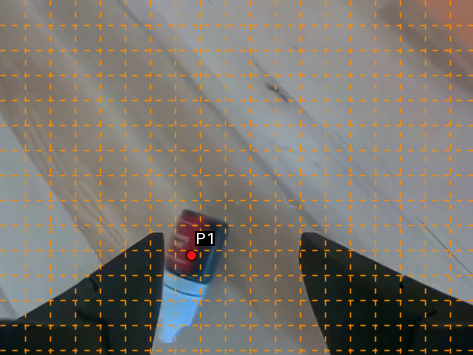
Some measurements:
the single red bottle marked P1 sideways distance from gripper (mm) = left: 13
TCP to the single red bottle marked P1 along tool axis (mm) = 13
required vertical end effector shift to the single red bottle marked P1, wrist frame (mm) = down: 11
